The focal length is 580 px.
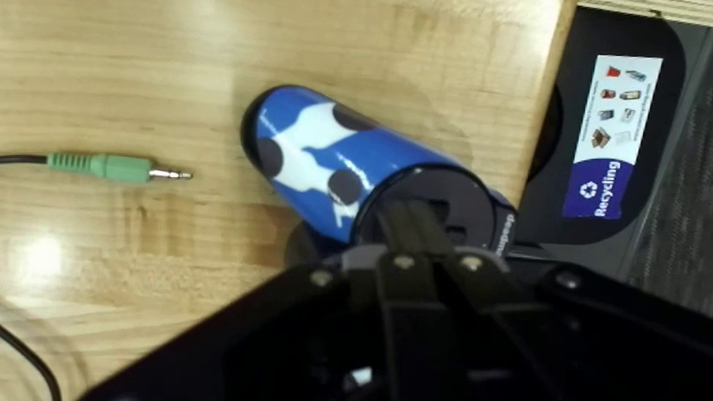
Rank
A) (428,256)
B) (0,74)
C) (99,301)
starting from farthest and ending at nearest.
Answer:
(99,301)
(0,74)
(428,256)

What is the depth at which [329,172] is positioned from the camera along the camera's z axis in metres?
0.175

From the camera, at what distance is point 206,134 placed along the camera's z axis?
0.681ft

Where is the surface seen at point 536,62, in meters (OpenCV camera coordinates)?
(0.064, -0.050, 0.212)

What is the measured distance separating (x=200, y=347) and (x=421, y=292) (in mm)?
44

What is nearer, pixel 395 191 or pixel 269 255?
pixel 395 191

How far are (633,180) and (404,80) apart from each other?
650 millimetres

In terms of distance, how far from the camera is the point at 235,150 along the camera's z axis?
21.1 centimetres

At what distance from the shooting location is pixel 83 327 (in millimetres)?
232

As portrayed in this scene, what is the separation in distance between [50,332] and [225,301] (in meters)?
0.074

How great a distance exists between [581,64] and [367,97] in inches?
22.38

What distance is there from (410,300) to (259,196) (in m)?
0.122

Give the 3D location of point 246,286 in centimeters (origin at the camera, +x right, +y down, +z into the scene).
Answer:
(-4.5, 3.5, 23.3)

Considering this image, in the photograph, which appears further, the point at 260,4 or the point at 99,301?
the point at 99,301

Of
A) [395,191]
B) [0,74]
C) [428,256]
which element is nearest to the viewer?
[428,256]

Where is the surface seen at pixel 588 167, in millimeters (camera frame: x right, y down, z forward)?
(288, -42, 754)

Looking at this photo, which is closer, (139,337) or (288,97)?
(288,97)

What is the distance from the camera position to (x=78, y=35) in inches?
7.46

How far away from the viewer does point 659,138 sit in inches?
29.60

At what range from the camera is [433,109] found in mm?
214

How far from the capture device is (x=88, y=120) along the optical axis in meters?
0.201

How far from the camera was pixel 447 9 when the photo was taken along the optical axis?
201 millimetres

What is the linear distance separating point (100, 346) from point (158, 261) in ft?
0.157
